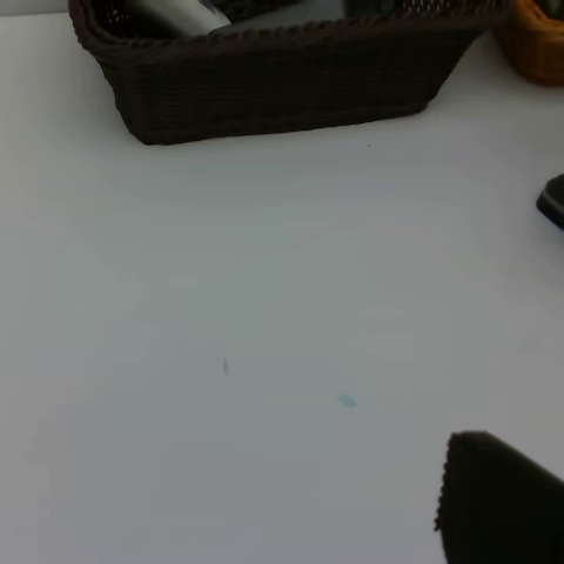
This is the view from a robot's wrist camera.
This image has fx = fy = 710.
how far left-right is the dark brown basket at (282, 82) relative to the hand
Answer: 6.1 centimetres to the right
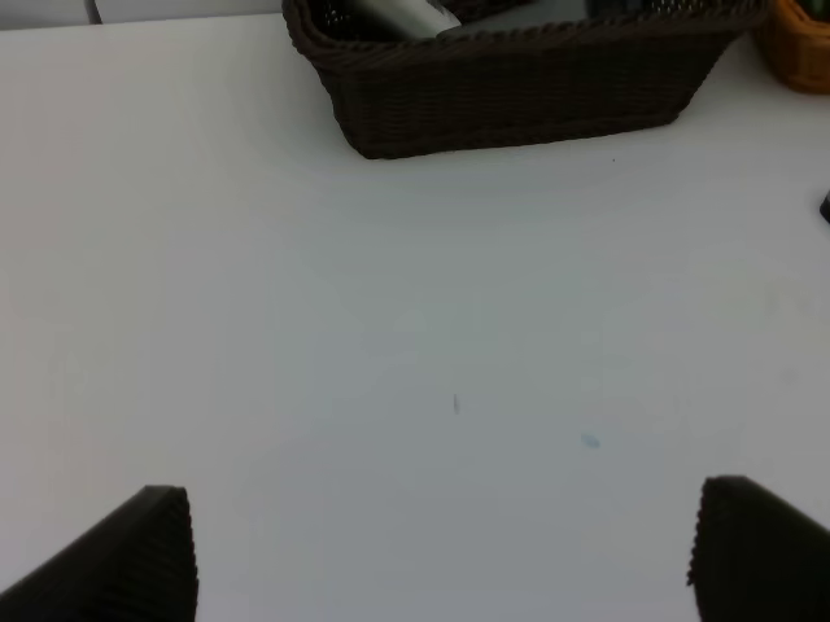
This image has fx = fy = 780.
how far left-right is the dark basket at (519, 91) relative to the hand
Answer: 6.1 centimetres to the right
